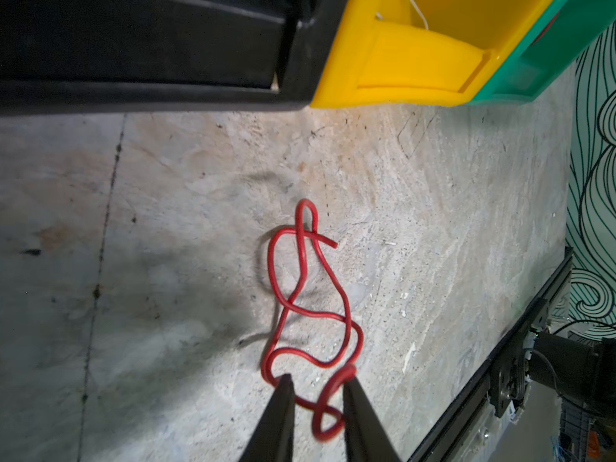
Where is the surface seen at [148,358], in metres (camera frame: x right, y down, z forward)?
(-0.058, 0.044, 0.097)

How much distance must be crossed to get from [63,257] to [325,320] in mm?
112

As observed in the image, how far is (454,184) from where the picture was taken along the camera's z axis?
0.216 meters

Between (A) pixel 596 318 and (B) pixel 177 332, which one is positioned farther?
(A) pixel 596 318

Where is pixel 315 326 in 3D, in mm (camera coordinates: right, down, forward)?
(4, 49, 140)

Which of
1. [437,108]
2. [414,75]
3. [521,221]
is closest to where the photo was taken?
[414,75]

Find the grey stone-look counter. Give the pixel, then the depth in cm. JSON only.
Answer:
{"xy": [154, 240], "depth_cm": 9.5}

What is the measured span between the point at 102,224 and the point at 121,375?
50mm

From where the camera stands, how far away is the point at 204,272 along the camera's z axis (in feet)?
0.347

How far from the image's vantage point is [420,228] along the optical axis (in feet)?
0.626

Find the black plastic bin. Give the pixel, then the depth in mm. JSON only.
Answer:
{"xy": [114, 91], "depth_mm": 61}

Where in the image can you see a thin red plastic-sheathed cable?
[314,315]

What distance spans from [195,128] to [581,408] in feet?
1.456

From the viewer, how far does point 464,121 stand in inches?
8.53

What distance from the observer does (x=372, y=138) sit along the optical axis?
0.510 ft

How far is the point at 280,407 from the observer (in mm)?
74

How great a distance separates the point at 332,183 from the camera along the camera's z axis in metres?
0.140

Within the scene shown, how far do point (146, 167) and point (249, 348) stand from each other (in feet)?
0.266

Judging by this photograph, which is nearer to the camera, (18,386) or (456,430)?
(18,386)

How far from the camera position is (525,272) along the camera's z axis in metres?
0.345
